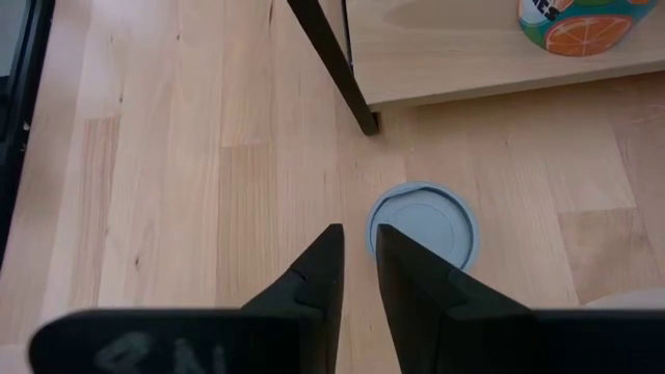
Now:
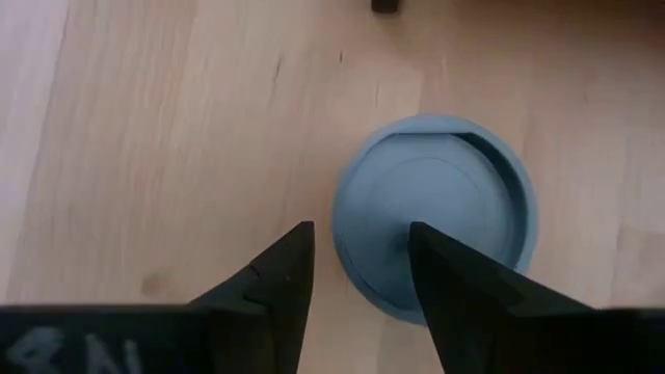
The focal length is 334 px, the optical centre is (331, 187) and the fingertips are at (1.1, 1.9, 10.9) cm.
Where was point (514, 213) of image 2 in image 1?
[468, 227]
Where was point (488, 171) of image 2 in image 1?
[450, 205]
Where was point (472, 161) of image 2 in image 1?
[439, 202]
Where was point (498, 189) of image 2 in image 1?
[457, 214]
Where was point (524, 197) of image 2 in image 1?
[468, 218]
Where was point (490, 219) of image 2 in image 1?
[456, 232]
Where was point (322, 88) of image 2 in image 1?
[350, 183]
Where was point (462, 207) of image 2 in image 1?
[436, 227]
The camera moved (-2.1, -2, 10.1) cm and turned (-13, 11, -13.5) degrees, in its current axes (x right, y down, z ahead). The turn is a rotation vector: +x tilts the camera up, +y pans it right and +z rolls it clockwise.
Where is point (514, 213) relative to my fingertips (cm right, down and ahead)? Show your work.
In image 1: (468, 227)
Lens distortion: small
Corrected for the turn = (468, 227) rotated by (13, -11, 13.5) degrees = (394, 173)
Disparity in x = 394 - 514 = -120 px
Pixels from centre = 394 - 331 = 63 px
Depth = (focal length * move right - pixels from centre * move ahead) / disparity = (334 * (-2.1) - 63 * 10.1) / (-120) = (-701.4 - 636.3) / (-120) = -1337.7 / (-120) = 11.1 cm
Right of the camera = (x - centre x) * depth / focal length = (514 - 331) * 11.1 / 334 = 6.1 cm
Down from the camera = (y - centre y) * depth / focal length = (213 - 187) * 11.1 / 334 = 0.9 cm
From the fingertips = (right, down, depth) - fingertips = (6.1, 0.9, 11.1) - (1.1, 1.9, 10.9) = (5.0, -1.0, 0.2) cm
Between the fingers? no
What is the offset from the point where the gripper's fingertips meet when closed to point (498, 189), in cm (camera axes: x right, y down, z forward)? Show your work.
In image 1: (457, 214)
Lens distortion: small
Corrected for the turn = (457, 214) rotated by (13, -11, 13.5) degrees = (388, 159)
Disparity in x = 388 - 498 = -110 px
Pixels from centre = 388 - 331 = 57 px
Depth = (focal length * move right - pixels from centre * move ahead) / disparity = (334 * (-2.1) - 57 * 10.1) / (-110) = (-701.4 - 575.7) / (-110) = -1277.1 / (-110) = 11.6 cm
Right of the camera = (x - centre x) * depth / focal length = (498 - 331) * 11.6 / 334 = 5.8 cm
Down from the camera = (y - centre y) * depth / focal length = (189 - 187) * 11.6 / 334 = 0.1 cm
From the fingertips = (right, down, depth) - fingertips = (5.8, 0.1, 11.6) - (1.1, 1.9, 10.9) = (4.7, -1.8, 0.7) cm
Between the fingers? maybe
